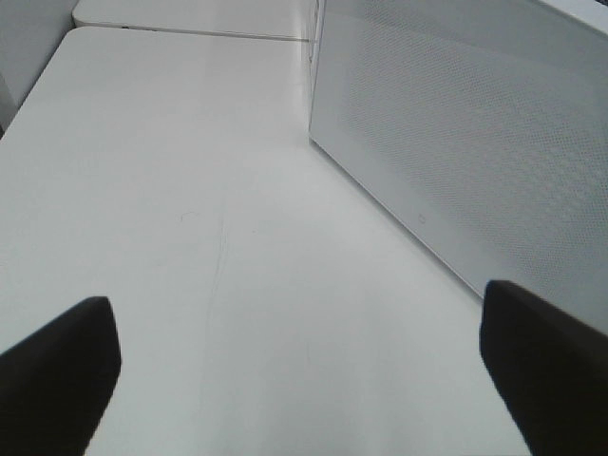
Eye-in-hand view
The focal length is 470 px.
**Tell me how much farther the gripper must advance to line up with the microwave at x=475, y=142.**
0.243 m

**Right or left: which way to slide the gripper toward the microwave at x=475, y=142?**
right

